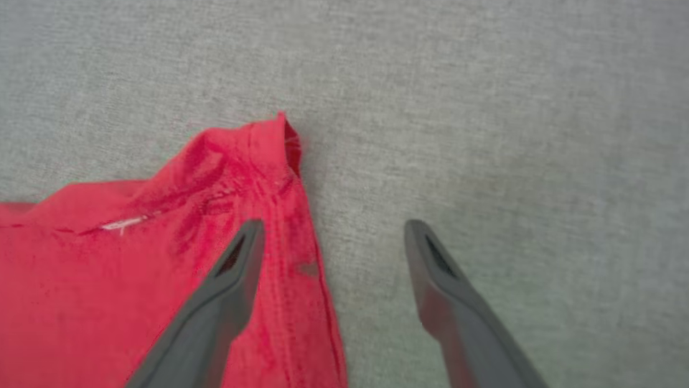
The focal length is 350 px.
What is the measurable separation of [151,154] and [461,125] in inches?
5.01

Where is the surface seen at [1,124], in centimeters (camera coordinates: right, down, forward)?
(-16.8, -3.4, 16.0)

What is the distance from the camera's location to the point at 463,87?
0.455ft

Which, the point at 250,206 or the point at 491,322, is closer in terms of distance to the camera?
the point at 491,322

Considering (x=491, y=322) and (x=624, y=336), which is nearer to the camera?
(x=491, y=322)

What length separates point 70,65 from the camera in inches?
6.39

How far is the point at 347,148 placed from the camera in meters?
0.137

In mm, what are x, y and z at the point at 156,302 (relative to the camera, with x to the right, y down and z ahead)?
(-73, 42, 131)

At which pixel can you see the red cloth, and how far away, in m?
[85, 300], 0.135 m

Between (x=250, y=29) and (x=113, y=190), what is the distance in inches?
3.53

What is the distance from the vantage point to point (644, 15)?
0.139 meters

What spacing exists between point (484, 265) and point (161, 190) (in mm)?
122

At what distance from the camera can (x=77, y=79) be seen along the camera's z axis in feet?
0.525

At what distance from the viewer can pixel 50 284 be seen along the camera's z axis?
0.138m

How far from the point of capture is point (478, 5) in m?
0.147

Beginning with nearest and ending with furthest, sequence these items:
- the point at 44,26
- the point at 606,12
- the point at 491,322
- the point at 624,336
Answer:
the point at 491,322, the point at 624,336, the point at 606,12, the point at 44,26

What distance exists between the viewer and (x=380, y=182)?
13.3 cm

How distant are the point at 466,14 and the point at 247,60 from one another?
0.303ft
